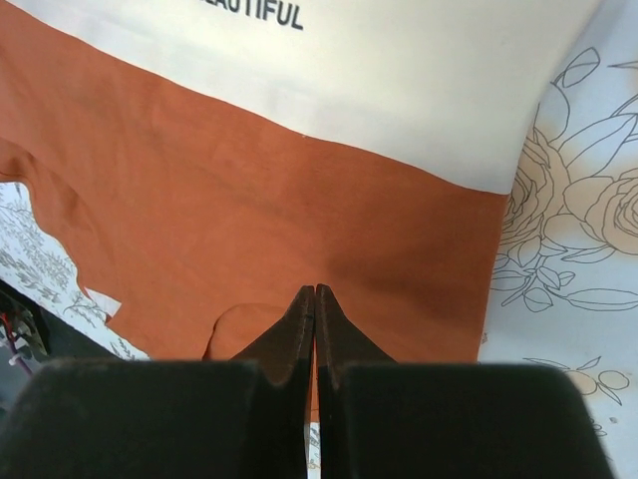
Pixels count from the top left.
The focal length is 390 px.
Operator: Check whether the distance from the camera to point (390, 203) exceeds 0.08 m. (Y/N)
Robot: Y
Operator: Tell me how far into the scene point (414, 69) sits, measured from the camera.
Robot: About 12.1 cm from the camera.
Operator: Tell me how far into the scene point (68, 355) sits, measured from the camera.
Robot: Maybe 40.8 cm.
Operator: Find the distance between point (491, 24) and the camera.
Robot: 10.6 cm, roughly.
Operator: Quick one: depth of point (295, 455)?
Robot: Point (295, 455) sits about 6.5 cm away.
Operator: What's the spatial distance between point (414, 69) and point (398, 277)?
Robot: It's about 7.7 cm.
